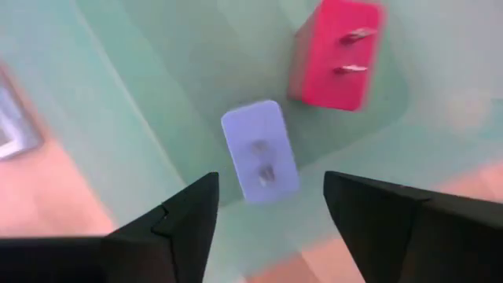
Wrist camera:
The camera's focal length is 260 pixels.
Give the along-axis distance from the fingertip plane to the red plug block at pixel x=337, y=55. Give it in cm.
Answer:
2.2 centimeters from the fingertips.
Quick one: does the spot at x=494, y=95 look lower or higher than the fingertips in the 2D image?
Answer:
In the 2D image, the spot at x=494, y=95 appears higher than the fingertips.
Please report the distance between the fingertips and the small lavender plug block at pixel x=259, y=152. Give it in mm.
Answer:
The small lavender plug block at pixel x=259, y=152 is 19 millimeters away.
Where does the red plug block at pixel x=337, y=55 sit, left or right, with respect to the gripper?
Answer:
Right.
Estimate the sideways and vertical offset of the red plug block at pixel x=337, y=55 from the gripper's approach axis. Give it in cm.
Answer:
The sideways and vertical offset from the gripper's axis to the red plug block at pixel x=337, y=55 is 2.7 centimeters to the right and 5.2 centimeters up.
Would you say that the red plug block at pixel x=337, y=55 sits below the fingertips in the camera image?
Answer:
No.
